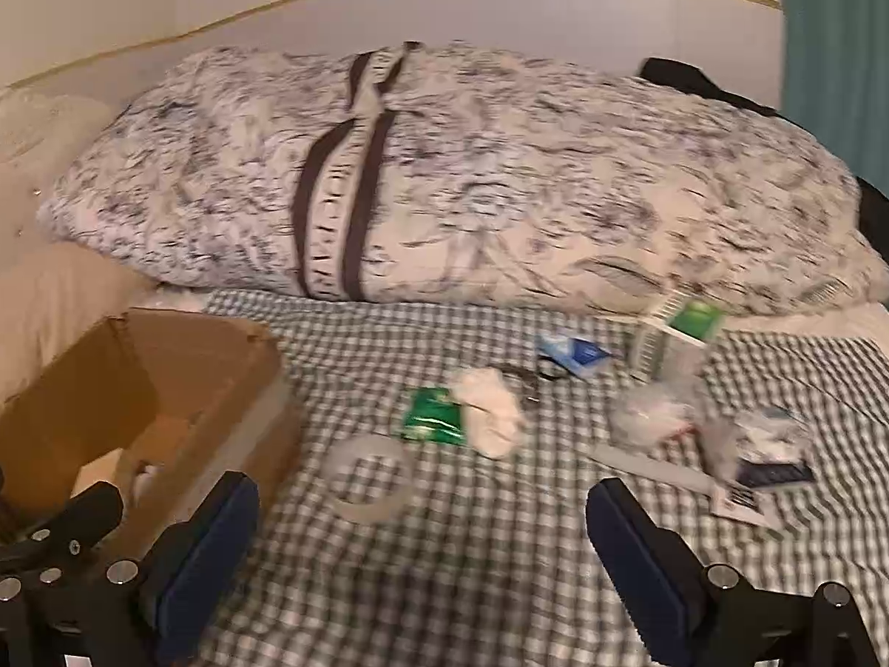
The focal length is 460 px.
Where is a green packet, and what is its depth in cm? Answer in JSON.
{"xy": [436, 414], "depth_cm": 43.3}
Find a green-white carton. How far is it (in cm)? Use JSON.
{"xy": [677, 334], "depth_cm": 40.9}
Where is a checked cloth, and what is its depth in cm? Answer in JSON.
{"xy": [462, 597], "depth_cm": 30.2}
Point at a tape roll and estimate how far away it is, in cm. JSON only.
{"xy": [372, 478], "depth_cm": 40.0}
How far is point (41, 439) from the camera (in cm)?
31.7
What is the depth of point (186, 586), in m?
0.07
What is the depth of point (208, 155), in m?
0.71
